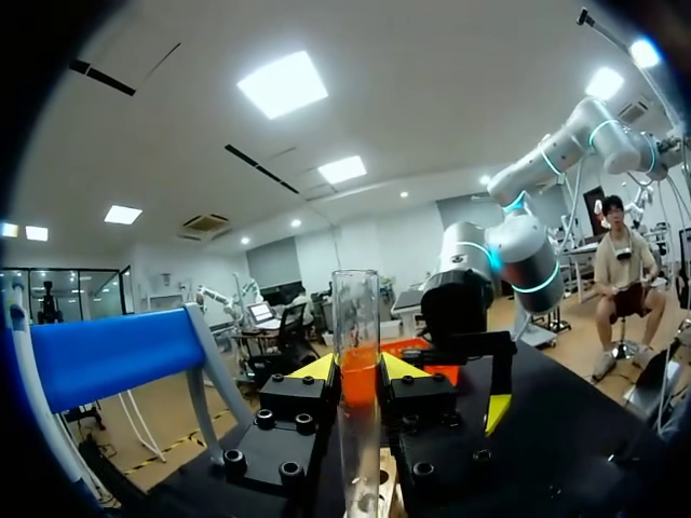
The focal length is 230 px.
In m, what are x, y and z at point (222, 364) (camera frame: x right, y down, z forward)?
(-0.156, 0.109, 0.219)

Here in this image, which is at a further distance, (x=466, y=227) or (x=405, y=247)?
(x=405, y=247)

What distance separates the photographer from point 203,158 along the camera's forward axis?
1833 millimetres

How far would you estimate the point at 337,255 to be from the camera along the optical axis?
548.6cm

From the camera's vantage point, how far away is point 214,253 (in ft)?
16.212

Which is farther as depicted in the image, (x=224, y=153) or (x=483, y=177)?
(x=483, y=177)

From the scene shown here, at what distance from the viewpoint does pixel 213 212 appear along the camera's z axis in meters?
3.177

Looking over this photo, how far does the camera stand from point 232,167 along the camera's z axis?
88.08 inches

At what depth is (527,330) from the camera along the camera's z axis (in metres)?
1.943

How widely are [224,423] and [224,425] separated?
46 mm

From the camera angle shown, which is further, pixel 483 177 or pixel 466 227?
pixel 483 177

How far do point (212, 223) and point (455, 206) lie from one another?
530.6 cm

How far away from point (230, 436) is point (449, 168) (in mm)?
4297

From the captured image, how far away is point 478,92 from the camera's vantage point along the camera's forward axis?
5.177 feet

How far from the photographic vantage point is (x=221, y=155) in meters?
1.939

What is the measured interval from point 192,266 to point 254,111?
4.050 m

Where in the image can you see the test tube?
[356, 325]

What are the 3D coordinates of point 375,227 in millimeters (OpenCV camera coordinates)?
(427, -1015, 5292)
